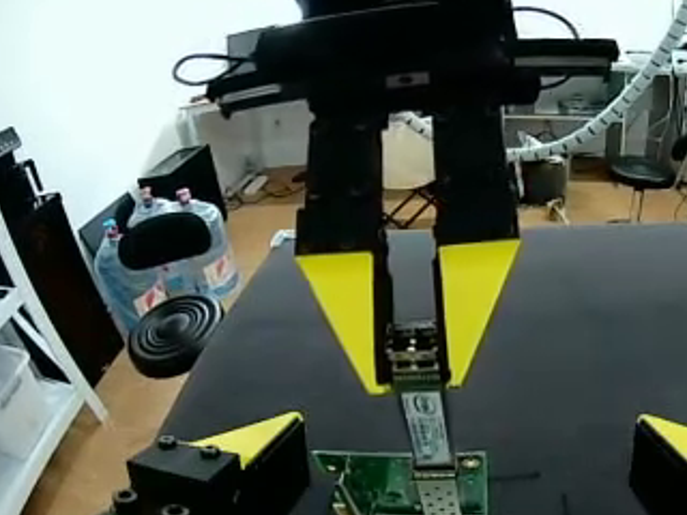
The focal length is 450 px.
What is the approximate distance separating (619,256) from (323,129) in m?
0.459

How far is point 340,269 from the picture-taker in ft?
0.454

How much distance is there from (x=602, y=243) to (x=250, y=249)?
207.2 centimetres

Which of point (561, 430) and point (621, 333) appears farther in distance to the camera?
point (621, 333)

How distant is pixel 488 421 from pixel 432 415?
0.738ft

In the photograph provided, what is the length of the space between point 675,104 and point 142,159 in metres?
2.989

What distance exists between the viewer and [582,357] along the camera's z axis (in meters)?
0.350

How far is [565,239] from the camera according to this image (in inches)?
20.34

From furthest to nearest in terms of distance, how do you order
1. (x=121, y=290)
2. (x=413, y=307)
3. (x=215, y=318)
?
(x=121, y=290), (x=215, y=318), (x=413, y=307)

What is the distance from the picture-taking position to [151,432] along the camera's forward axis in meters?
1.403

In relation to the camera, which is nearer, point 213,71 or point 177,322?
point 177,322

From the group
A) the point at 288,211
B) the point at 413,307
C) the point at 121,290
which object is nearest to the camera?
the point at 413,307

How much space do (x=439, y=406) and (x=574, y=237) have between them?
474 mm

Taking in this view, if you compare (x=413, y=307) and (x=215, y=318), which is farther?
(x=215, y=318)

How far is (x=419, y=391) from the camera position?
126 mm

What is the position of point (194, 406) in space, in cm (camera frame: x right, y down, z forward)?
(-14.9, 13.7, 40.0)

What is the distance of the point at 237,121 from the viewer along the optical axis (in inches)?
126.27

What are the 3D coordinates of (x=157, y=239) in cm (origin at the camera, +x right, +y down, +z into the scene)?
(-57.8, -5.3, 130.9)

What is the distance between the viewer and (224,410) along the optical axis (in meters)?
0.391

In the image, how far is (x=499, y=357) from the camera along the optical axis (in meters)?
0.377

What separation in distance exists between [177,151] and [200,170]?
33.3 cm

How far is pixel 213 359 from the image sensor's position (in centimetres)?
45.6

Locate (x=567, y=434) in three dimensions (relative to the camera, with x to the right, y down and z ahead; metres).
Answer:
(0.161, 0.136, 0.290)
